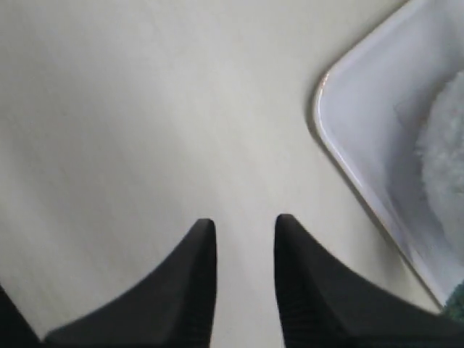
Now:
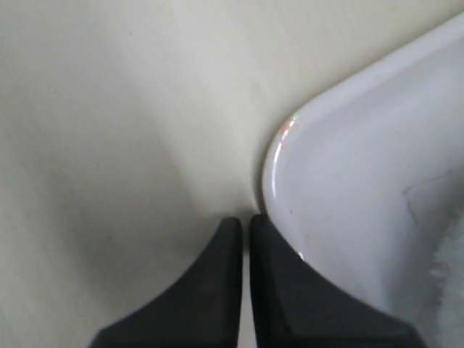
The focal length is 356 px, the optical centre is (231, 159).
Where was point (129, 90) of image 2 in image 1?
[289, 19]
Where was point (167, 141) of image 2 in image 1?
[308, 51]
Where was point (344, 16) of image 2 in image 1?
out of view
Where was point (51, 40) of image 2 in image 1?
out of view
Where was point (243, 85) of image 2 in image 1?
[352, 16]
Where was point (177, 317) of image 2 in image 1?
on the gripper
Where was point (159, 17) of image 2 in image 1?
out of view
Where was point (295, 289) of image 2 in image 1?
on the gripper
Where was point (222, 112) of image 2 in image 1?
[339, 33]
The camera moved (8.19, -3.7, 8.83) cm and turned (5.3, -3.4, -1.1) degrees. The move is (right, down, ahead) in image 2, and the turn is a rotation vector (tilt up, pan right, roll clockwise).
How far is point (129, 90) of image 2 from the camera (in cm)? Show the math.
In image 1: (289, 19)
Lens distortion: small
With the camera's turn undone = (289, 19) rotated by (-5.3, 3.4, 1.1) degrees = (311, 56)
Shift in x = 311 - 129 = 182 px
Pixels from centre = 311 - 231 = 80 px
Depth = (focal length * move right - pixels from centre * move ahead) / shift = (356 * 8.19 - 80 * 8.83) / 182 = (2915.64 - 706.4) / 182 = 2209.24 / 182 = 12.1 cm
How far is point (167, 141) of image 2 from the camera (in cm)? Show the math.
In image 1: (308, 51)
Lens distortion: small
With the camera's turn undone = (308, 51) rotated by (-5.3, 3.4, 1.1) degrees = (330, 86)
Shift in x = 330 - 167 = 163 px
Pixels from centre = 330 - 231 = 99 px
Depth = (focal length * move right - pixels from centre * move ahead) / shift = (356 * 8.19 - 99 * 8.83) / 163 = (2915.64 - 874.17) / 163 = 2041.47 / 163 = 12.5 cm
